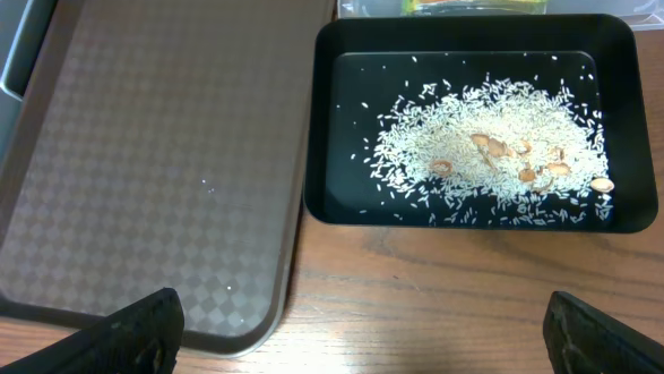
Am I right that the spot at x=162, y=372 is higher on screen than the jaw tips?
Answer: no
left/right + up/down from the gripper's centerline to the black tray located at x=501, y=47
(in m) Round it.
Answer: 0.13 m to the right; 0.05 m up
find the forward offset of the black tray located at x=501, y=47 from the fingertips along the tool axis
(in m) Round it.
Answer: 0.30 m
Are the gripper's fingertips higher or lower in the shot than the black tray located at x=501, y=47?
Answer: lower
